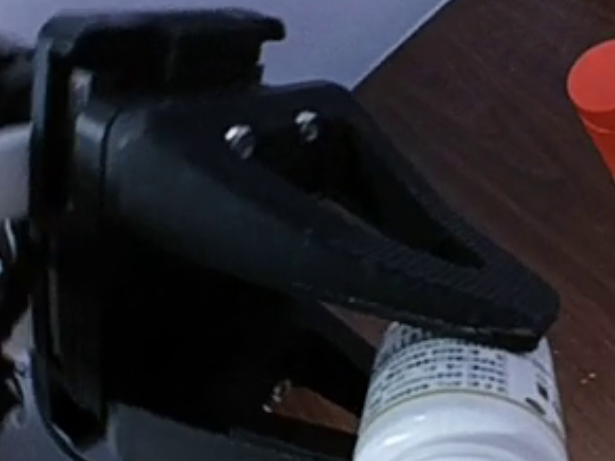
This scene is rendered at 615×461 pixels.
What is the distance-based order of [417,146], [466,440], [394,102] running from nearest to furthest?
[466,440] < [417,146] < [394,102]

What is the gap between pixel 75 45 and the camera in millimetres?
127

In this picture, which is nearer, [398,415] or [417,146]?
[398,415]

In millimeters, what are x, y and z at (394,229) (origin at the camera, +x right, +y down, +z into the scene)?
(17, 0, 141)

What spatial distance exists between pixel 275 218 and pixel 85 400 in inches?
2.76

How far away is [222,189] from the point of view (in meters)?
0.117

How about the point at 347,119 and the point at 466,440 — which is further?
the point at 347,119

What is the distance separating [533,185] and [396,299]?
40.6cm

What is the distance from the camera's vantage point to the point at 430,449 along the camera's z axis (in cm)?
9.3

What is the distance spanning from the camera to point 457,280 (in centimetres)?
11.4

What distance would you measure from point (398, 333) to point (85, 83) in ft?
0.241

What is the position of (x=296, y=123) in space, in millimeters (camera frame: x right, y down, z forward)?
(-2, -21, 142)

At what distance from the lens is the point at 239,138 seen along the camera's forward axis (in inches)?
5.08

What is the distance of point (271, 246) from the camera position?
0.118m

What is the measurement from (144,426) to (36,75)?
74 millimetres

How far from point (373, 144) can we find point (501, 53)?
0.473 meters

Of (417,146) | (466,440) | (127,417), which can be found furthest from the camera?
(417,146)

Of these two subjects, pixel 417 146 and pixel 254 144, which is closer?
pixel 254 144

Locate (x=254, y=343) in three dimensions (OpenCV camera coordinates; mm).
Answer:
(-12, 25, 161)

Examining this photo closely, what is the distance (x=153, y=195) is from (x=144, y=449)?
6.1 centimetres

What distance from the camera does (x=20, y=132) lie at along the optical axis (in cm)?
14.2

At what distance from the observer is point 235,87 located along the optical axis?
0.150m

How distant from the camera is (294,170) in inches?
5.56
